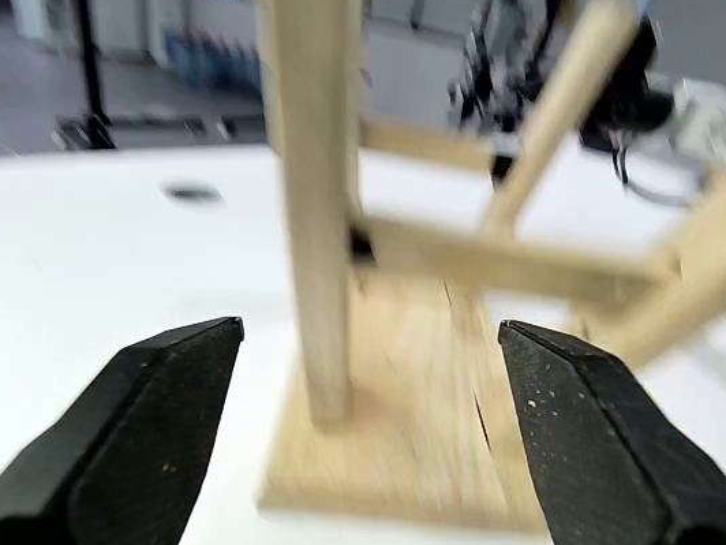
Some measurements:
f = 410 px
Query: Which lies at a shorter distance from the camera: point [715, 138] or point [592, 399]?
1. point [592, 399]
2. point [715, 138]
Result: 1
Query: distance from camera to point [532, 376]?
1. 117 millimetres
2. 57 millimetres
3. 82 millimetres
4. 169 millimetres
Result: 3
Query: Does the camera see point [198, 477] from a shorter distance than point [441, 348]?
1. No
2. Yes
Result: 2
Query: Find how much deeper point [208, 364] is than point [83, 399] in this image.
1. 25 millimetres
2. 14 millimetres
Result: 1
